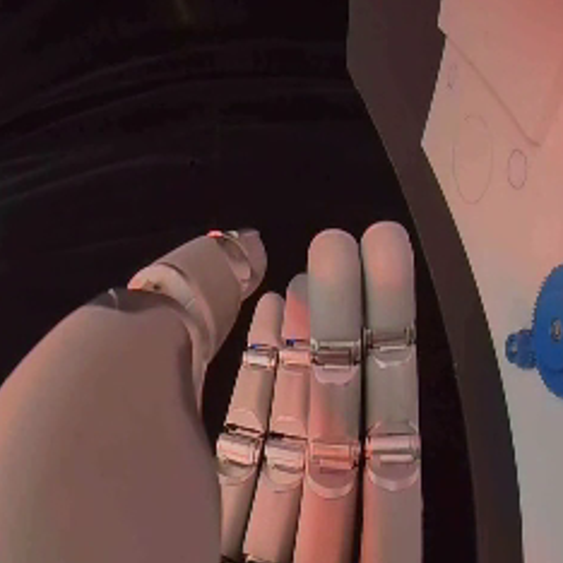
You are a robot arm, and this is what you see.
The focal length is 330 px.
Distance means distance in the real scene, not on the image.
Query: Measure the straight-line distance from the spot at pixel (x=460, y=251) to the spot at pixel (x=441, y=186). Round it.
Result: 7 cm
Query: What distance separates the spot at pixel (x=427, y=73) from the camera? Round it.
Result: 36 cm
Query: What is the true 3D distance from the spot at pixel (x=342, y=131) to the spot at pixel (x=403, y=131)? Round it.
Result: 57 cm
Query: Find the depth of the spot at pixel (x=441, y=186). Round it.
Result: 36 cm
Query: Checking: how far is the spot at pixel (x=44, y=66) from the spot at pixel (x=119, y=133)? Round it.
Result: 44 cm
Query: What's the distance to the spot at pixel (x=403, y=131) from the camera position? Round it.
Result: 46 cm
Query: Assess if the spot at pixel (x=460, y=251) is at a larger distance from the camera than the spot at pixel (x=342, y=131).
Result: no
